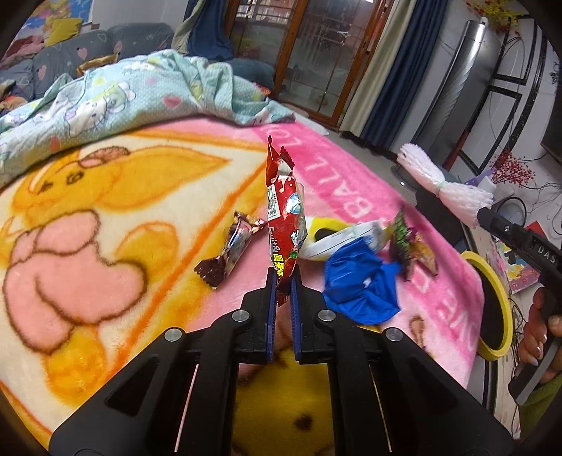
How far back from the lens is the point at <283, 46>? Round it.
I'd say 172 centimeters.
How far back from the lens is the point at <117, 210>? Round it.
I'd say 16 centimeters.
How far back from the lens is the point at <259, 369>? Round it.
I'd say 11 centimeters.
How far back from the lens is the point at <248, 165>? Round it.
I'd say 26 centimeters.
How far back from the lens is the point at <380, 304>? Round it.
I'd say 15 centimeters.
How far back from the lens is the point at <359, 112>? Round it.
I'd say 174 centimeters.
